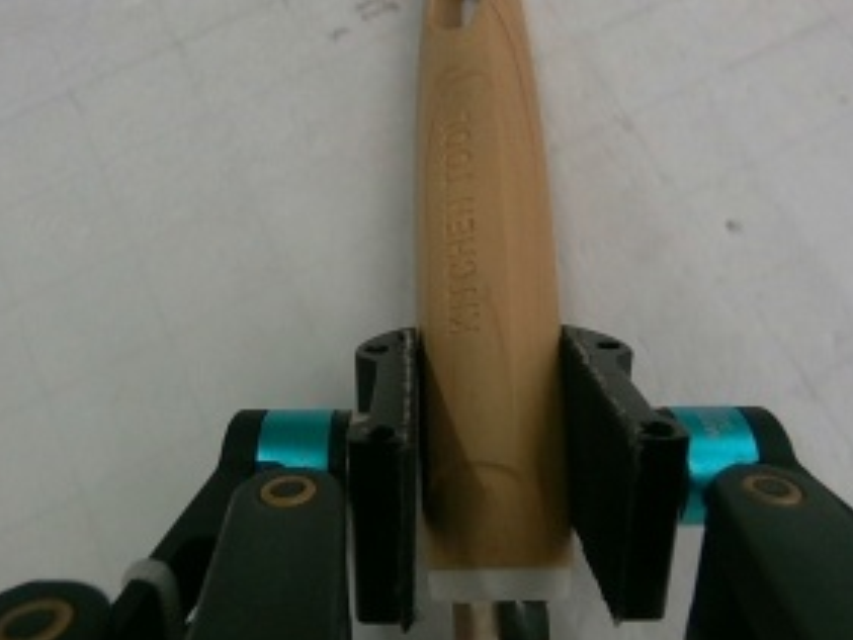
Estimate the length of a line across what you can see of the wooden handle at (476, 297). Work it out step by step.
Actual size ≈ 1.9 cm
Endpoints: (421, 300), (558, 295)
Size in the image = sqrt((558 - 421)^2 + (300 - 295)^2) = 137 px
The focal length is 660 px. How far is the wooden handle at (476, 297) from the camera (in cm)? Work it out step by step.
Distance = focal length * actual size / size in the image = 660 * 1.9 / 137 = 9.2 cm
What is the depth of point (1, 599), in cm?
5.6
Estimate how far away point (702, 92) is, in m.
0.128
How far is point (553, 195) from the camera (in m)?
0.124
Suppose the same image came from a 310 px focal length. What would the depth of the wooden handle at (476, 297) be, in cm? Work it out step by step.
Distance = focal length * actual size / size in the image = 310 * 1.9 / 137 = 4.3 cm
